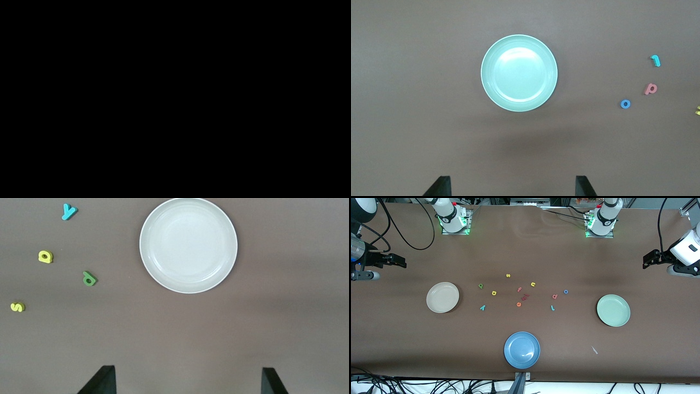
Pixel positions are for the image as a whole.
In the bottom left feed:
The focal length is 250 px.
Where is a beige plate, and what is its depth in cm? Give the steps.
Position in the image: (188, 244)
Opposite edges: (139, 245), (237, 245)
Apparent size = 237 - 139 = 98 px
Real size: about 19.9 cm
Distance from the camera = focal length * real size / apparent size = 250 * 19.9 / 98 = 50.8 cm
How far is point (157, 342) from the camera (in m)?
0.602
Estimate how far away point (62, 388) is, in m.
0.641
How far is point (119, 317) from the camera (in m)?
0.580
